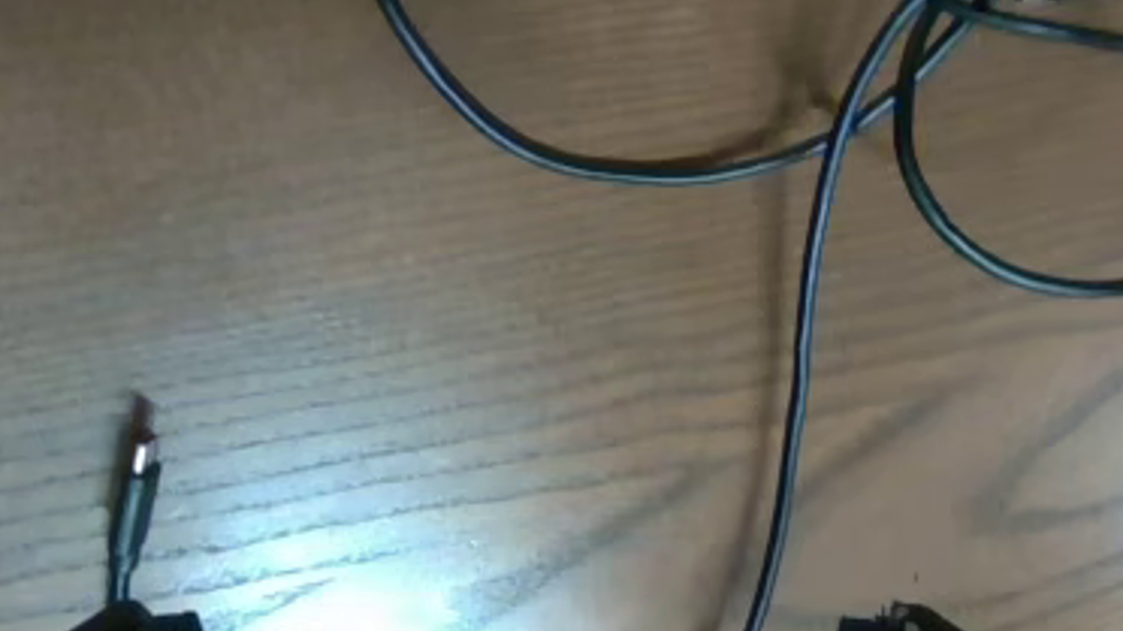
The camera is 24.7 centimetres above the tabletop.
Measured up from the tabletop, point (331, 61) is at 0.0 centimetres.
